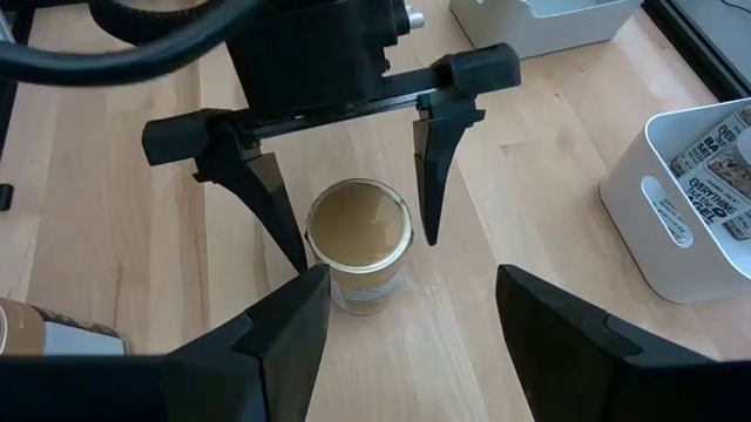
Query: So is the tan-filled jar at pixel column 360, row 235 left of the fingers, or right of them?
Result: Left
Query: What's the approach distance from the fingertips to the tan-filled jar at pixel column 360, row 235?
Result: 97 mm
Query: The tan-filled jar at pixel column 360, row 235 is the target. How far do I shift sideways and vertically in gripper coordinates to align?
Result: 20 mm to the left / 29 mm down
